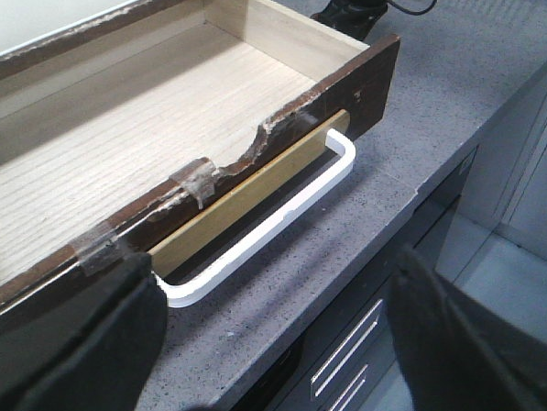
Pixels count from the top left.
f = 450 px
Depth reading at the surface at (76, 319) in mm? Format: JSON
=> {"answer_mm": 80}
distance camera the surface at (539, 123)
Answer in mm. Format: JSON
=> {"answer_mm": 1008}
Work out how far the surface at (159, 150) is from the camera's viewpoint. Answer in mm. Format: JSON
=> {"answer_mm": 347}
